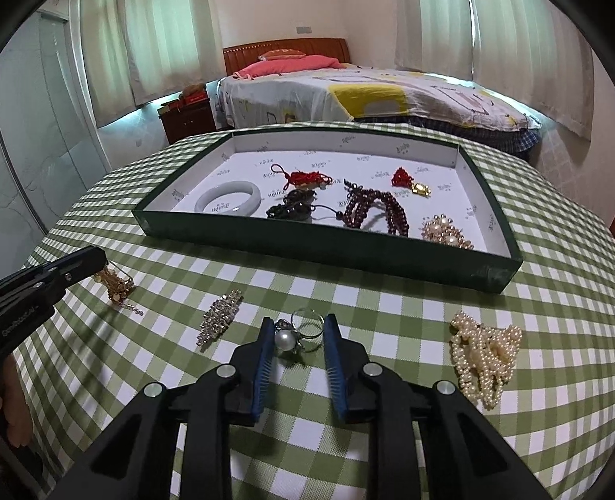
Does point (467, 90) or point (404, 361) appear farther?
point (467, 90)

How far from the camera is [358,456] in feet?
0.266

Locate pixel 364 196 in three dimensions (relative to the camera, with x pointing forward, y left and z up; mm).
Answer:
(210, -50, 48)

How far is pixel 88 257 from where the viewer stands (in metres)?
0.121

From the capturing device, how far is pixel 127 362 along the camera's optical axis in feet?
0.393

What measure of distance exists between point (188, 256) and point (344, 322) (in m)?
0.138

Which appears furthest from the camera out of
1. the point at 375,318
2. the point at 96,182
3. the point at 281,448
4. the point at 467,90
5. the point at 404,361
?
the point at 96,182

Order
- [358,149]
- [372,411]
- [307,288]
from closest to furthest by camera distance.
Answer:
1. [372,411]
2. [307,288]
3. [358,149]

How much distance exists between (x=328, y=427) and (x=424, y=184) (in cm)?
24.5

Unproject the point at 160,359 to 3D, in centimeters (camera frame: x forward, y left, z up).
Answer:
(12.3, 9.3, -6.9)

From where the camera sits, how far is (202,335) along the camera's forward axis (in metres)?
0.129

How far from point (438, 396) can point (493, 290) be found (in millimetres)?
122

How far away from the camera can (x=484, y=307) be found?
13.1 cm

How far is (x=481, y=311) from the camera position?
0.422 feet

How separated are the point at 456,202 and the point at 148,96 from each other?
249.8cm

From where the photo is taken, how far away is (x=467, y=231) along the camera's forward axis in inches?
7.18

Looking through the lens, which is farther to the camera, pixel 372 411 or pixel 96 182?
pixel 96 182

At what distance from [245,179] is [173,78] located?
2334 mm

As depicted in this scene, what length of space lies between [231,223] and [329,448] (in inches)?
5.92

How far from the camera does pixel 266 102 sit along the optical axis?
798 mm

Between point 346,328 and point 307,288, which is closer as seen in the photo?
point 346,328

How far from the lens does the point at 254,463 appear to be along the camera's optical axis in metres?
0.081

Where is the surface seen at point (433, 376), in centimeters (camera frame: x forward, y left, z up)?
(10.6, -6.9, -6.7)
